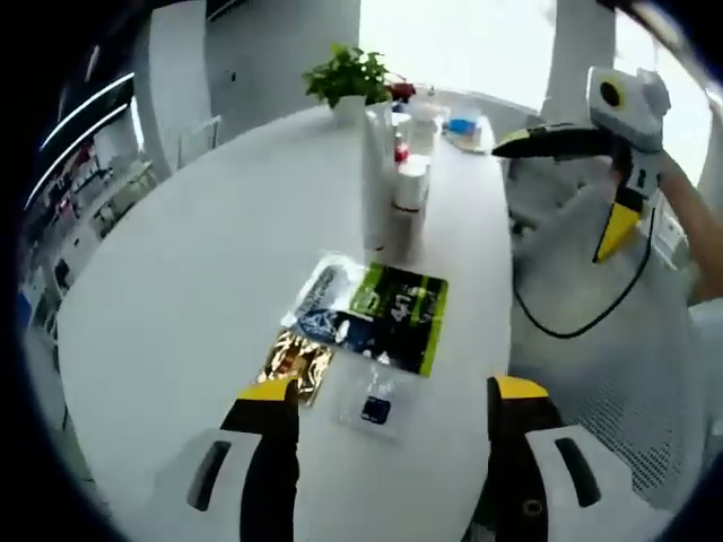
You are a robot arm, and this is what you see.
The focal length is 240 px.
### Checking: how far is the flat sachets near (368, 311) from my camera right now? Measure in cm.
The flat sachets near (368, 311) sits about 25.0 centimetres away.

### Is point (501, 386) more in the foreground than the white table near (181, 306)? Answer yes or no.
yes

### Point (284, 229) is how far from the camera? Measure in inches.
Roughly 13.5 inches from the viewpoint.

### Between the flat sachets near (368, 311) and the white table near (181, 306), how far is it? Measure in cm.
About 26.6 centimetres.

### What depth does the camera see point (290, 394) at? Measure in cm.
Close to 8.7 centimetres.

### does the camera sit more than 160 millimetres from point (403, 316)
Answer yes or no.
yes

